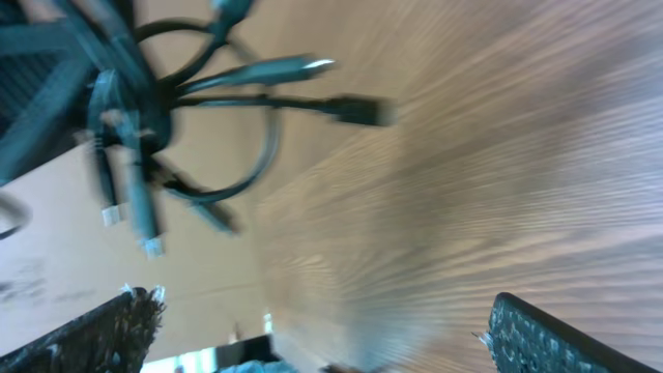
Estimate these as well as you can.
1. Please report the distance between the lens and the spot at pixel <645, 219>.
About 20.2 cm.
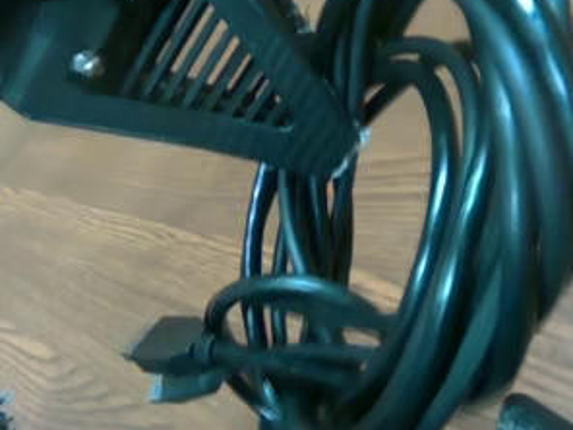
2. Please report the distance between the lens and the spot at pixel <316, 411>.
About 14.2 cm.
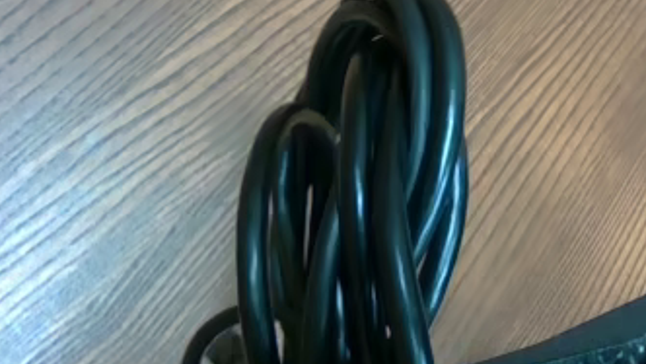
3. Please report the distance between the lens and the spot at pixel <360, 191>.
About 10.1 cm.
